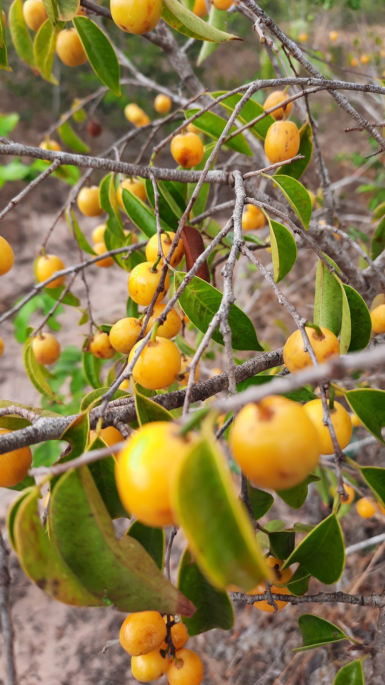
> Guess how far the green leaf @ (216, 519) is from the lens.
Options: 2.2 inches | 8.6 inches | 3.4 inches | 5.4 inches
5.4 inches
